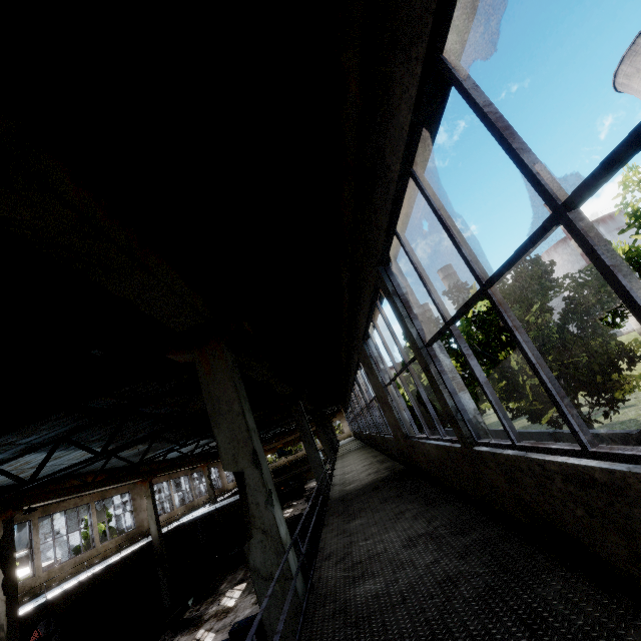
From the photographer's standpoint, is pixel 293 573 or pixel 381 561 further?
pixel 381 561

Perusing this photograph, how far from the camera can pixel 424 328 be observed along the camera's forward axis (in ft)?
14.3

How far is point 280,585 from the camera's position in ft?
12.4

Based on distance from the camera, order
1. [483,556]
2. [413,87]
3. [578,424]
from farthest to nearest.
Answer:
1. [483,556]
2. [413,87]
3. [578,424]

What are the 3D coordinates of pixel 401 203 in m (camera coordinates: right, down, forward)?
(0.84, -1.21, 3.32)

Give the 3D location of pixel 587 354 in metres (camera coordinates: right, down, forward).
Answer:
(11.92, 1.50, 14.31)

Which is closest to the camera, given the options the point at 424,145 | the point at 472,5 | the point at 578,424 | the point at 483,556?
the point at 472,5

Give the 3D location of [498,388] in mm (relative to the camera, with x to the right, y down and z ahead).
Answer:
(8381, 3187, 15109)

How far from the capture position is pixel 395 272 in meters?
4.64

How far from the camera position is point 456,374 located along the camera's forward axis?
4129 millimetres

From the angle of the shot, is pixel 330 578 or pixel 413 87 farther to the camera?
pixel 330 578

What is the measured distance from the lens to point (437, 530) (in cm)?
439

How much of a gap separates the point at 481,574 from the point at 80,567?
80.1ft

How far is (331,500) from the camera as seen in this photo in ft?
30.8

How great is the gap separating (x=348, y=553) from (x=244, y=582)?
748 inches

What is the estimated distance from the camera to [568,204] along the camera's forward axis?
1.56 meters

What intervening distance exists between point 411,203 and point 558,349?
49.1 ft

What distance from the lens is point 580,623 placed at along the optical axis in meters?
2.10

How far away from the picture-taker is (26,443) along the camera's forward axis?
12.0m

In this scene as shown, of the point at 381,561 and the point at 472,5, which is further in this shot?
the point at 381,561

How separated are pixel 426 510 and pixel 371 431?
39.5 ft

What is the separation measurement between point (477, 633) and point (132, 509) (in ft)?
95.0

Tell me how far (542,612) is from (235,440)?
3442 millimetres
